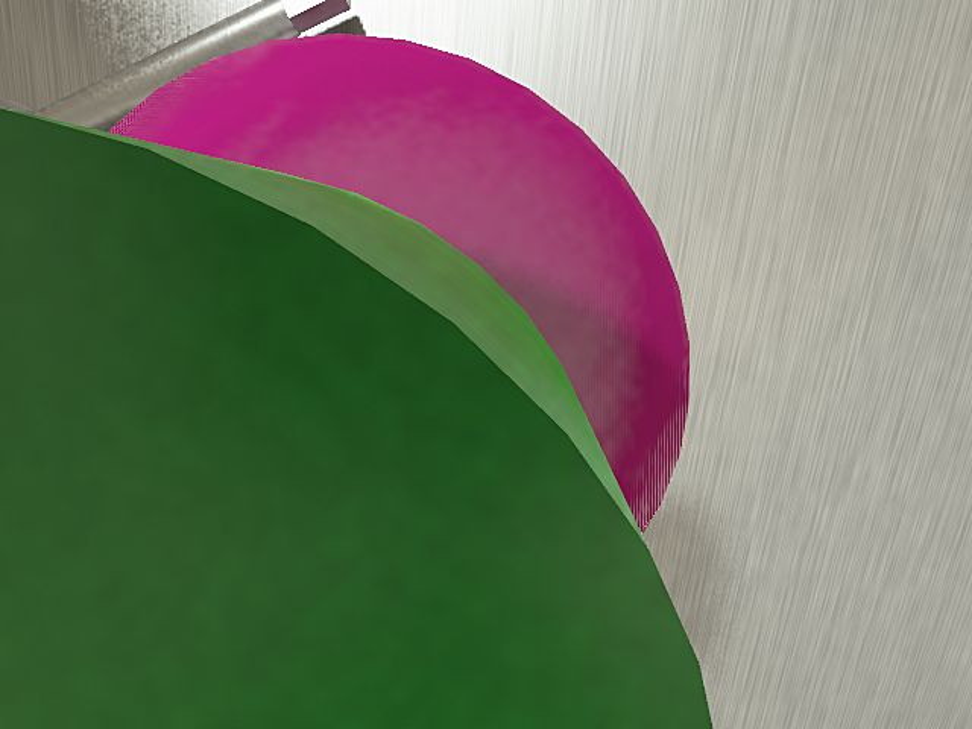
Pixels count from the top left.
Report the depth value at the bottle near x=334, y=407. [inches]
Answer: The scene depth at the bottle near x=334, y=407 is 0.4 in.
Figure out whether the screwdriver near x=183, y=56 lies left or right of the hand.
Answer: The screwdriver near x=183, y=56 lies to the gripper's left.
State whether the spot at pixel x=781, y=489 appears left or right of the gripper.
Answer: Relative to the gripper, the spot at pixel x=781, y=489 is on the right.
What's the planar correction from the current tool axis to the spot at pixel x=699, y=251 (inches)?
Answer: Depth aside, aligning with the spot at pixel x=699, y=251 needs a move of 2.0 in to the right and 3.4 in up.
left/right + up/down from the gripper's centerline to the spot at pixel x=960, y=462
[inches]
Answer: The gripper is lined up with the spot at pixel x=960, y=462 once it moves 4.4 in to the right and 1.6 in up.
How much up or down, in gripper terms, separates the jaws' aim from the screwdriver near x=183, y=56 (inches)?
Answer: In the wrist camera image, the vertical offset of the screwdriver near x=183, y=56 from the gripper's pointing line is 4.6 in up.
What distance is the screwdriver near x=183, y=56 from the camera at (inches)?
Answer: Relative to the camera, the screwdriver near x=183, y=56 sits at a depth of 3.6 in.
